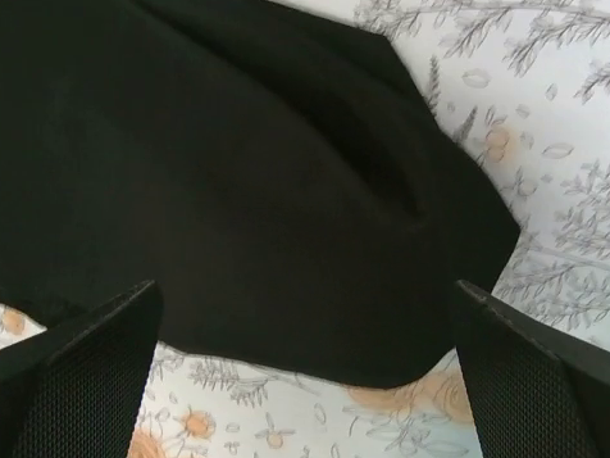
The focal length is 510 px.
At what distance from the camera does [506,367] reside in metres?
0.106

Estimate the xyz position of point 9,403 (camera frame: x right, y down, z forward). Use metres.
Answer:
(-0.044, 0.026, 0.075)

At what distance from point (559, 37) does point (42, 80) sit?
0.233 meters

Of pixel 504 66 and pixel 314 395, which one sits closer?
pixel 504 66

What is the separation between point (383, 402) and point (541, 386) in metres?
0.174

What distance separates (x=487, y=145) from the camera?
0.214m

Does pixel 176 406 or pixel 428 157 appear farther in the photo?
pixel 176 406

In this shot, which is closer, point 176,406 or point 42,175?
point 42,175

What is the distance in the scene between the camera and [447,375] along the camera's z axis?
241 mm

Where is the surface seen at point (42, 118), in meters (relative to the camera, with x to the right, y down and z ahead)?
(-0.130, -0.055, 0.249)

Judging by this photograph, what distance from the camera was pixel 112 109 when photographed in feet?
0.767

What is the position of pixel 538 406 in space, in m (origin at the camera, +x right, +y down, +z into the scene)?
(0.043, 0.032, 0.091)

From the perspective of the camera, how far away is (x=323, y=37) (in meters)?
0.220

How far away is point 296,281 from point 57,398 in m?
0.141

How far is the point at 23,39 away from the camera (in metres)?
0.239

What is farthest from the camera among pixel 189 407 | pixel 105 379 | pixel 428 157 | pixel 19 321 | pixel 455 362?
pixel 19 321

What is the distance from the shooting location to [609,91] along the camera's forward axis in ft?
0.645

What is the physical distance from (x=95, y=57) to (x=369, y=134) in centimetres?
13.1

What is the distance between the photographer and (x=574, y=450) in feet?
0.257

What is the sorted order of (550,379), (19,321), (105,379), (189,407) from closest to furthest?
(550,379) → (105,379) → (189,407) → (19,321)

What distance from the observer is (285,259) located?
22.3 centimetres

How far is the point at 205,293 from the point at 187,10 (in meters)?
0.126

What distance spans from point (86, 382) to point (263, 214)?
129mm
